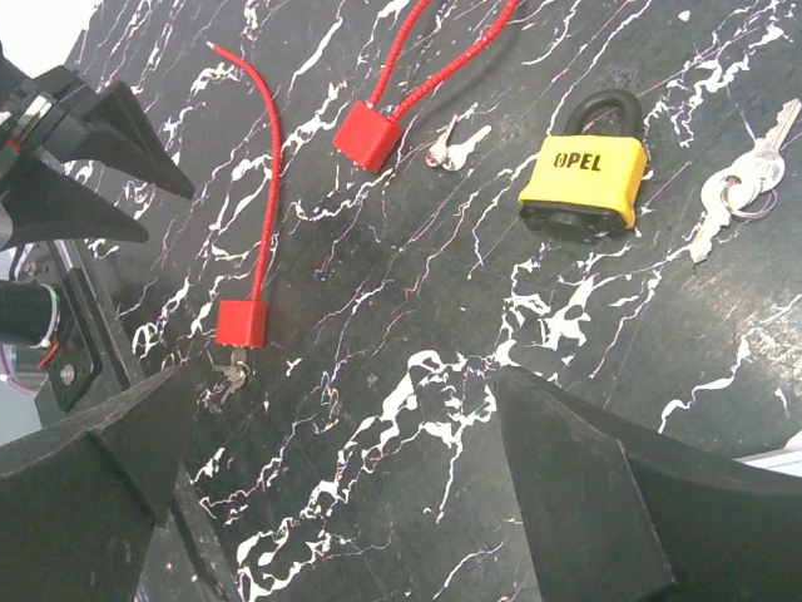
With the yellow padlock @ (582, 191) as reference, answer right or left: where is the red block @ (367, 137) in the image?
left
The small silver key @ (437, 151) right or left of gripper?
right
